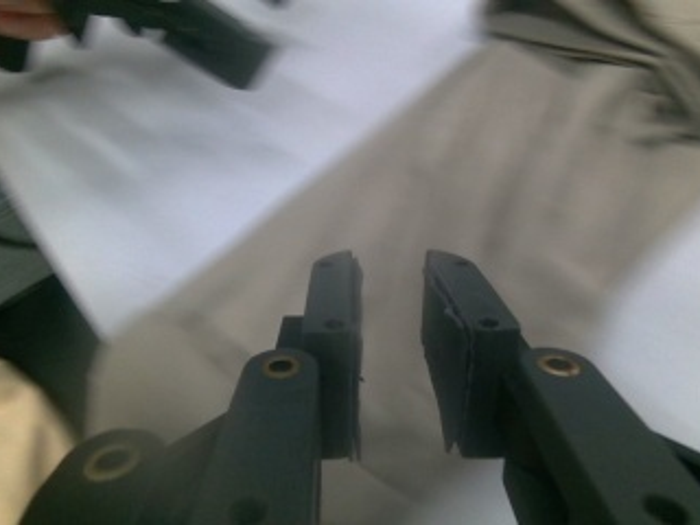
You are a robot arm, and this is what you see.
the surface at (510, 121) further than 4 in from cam Yes.
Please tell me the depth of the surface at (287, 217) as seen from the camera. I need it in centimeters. About 18.4 cm from the camera.
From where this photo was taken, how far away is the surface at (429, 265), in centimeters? Roughly 10.4 cm from the viewpoint.
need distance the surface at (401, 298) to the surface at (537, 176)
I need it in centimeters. The distance is about 7.5 cm.
